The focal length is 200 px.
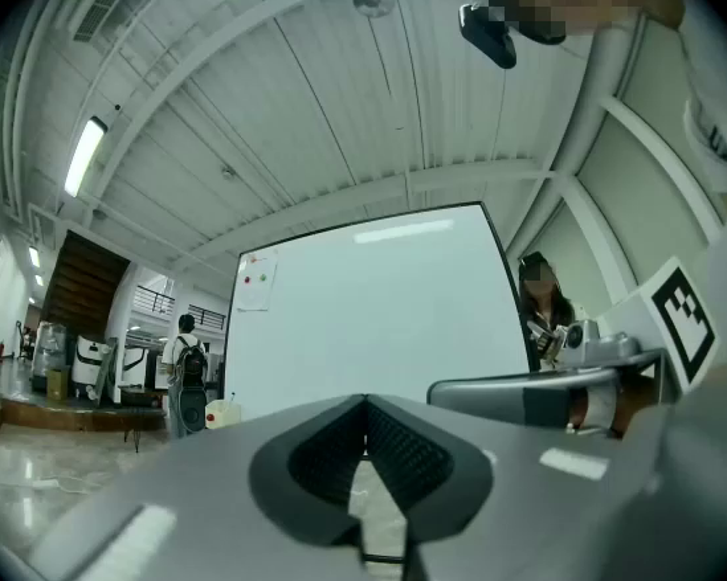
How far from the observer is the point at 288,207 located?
2.068 metres

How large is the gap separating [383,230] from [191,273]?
3776 mm

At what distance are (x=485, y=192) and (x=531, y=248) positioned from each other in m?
1.367

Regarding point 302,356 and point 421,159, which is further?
point 421,159

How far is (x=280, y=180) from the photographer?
5.684 ft

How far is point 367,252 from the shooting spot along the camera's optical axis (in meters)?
0.728

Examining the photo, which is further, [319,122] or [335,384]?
[319,122]

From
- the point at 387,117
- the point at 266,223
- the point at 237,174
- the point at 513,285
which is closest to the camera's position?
the point at 513,285

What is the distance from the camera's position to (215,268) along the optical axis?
2.854m

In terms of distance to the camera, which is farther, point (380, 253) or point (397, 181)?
point (397, 181)

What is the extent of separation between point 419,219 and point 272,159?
1.550m

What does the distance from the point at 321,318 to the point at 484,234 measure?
646mm

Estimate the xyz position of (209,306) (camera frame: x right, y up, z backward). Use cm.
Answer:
(-311.5, -29.0, -348.7)

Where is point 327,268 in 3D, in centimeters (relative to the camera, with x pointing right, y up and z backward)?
(-13.5, 8.6, -74.9)

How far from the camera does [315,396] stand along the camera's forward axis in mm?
592

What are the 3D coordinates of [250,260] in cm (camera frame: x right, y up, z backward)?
(-53.8, 15.0, -88.6)

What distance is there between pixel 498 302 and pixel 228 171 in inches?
86.93

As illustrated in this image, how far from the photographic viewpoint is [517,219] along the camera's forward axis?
226.3cm

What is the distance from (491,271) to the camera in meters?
0.580

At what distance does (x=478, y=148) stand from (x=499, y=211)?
105.3cm

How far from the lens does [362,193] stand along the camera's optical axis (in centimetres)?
181.9

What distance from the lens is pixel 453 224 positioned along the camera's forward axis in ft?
2.217

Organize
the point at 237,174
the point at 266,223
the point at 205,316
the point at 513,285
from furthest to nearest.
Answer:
the point at 205,316 > the point at 266,223 > the point at 237,174 > the point at 513,285
